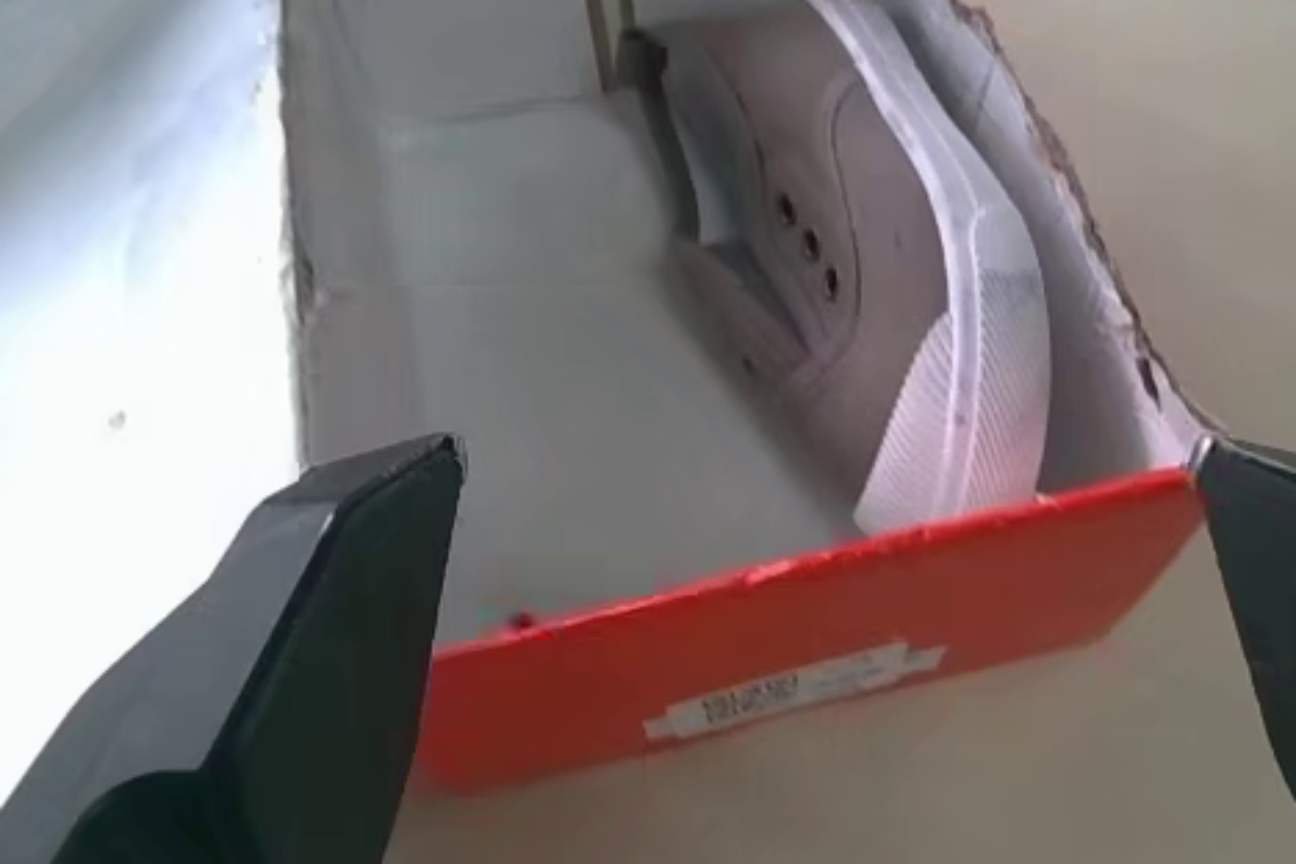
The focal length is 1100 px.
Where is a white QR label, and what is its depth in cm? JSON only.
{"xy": [868, 668], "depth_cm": 20.3}
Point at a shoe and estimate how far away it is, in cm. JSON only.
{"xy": [857, 253], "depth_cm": 21.8}
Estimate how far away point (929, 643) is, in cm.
19.9
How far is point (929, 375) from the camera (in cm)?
19.3
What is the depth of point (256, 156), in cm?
19.4
